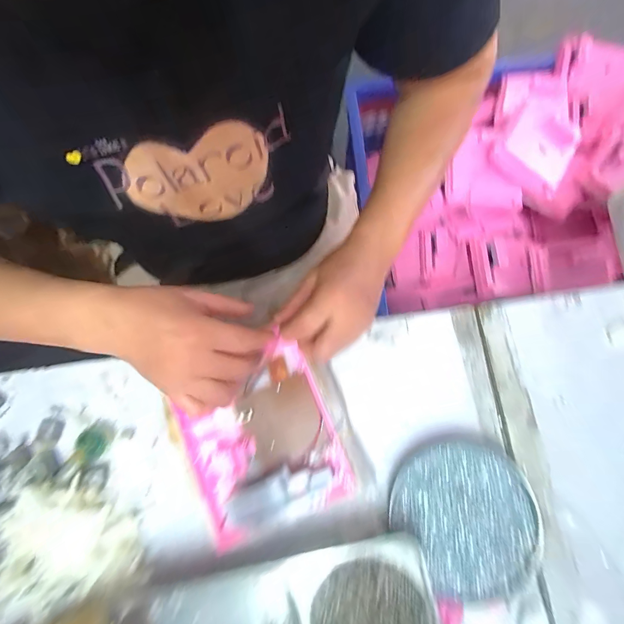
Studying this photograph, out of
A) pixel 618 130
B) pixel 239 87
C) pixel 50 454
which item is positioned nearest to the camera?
pixel 239 87

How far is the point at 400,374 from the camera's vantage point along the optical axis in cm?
34.0

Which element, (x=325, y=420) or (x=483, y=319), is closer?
(x=325, y=420)

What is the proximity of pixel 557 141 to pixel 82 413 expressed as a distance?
2.696ft

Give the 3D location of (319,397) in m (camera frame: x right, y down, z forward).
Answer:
(0.007, 0.081, 0.296)

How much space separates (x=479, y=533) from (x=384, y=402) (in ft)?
0.465

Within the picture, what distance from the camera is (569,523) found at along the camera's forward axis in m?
0.296

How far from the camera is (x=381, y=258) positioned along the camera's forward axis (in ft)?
0.978

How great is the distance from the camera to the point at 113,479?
0.321 m

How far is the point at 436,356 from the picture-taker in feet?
1.122

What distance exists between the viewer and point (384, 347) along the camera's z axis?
0.345 m

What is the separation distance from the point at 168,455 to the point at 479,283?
596mm

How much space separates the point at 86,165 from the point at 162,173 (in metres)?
0.046

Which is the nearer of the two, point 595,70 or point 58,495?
point 58,495

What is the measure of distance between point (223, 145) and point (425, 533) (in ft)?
1.221

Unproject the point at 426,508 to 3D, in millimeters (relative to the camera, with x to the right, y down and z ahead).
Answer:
(111, 190, 303)

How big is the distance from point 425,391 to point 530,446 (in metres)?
0.111

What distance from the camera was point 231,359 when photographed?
0.830 feet

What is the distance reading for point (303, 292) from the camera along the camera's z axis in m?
0.308

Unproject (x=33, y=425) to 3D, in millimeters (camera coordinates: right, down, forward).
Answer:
(-301, 123, 337)

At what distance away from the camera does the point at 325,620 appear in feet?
0.872

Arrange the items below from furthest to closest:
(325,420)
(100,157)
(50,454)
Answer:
1. (50,454)
2. (325,420)
3. (100,157)

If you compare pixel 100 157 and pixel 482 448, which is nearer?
pixel 100 157
